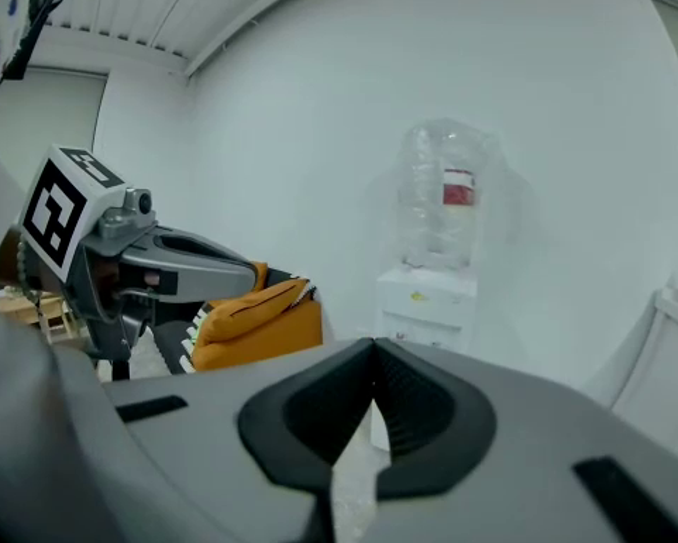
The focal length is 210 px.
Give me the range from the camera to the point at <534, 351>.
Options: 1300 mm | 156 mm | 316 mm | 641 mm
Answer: 641 mm
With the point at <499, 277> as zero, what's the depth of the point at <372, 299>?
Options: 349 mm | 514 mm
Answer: 349 mm
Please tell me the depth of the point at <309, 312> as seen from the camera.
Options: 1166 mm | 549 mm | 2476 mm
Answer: 1166 mm
